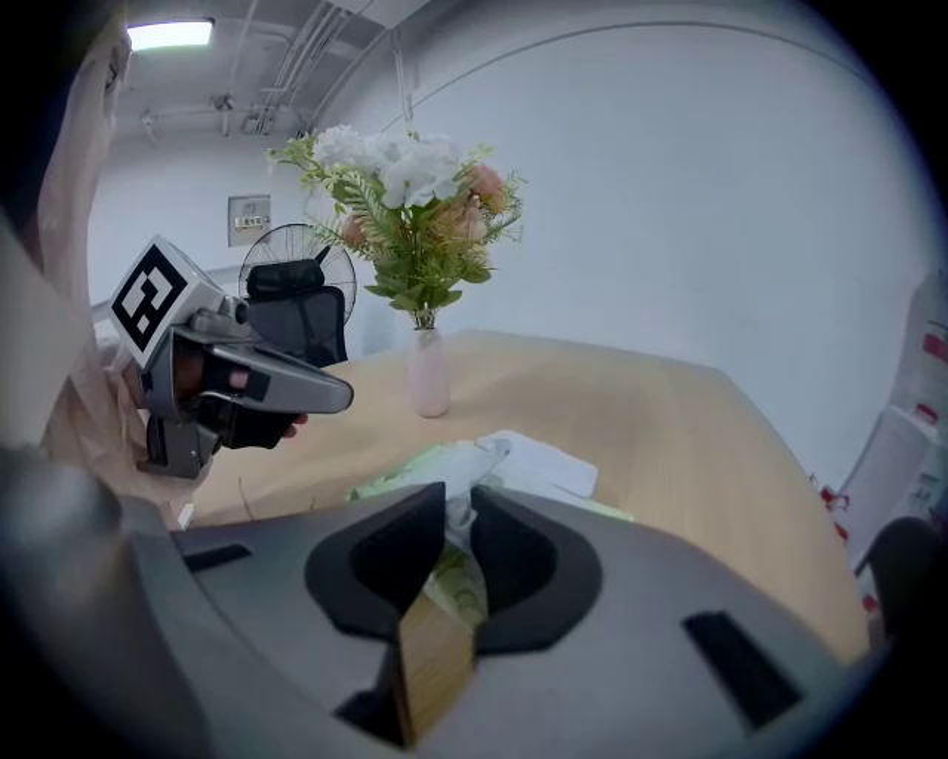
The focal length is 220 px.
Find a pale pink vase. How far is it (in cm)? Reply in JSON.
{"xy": [430, 380], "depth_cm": 29.4}
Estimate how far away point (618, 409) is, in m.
0.314
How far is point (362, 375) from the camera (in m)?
0.486
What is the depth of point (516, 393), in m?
0.382
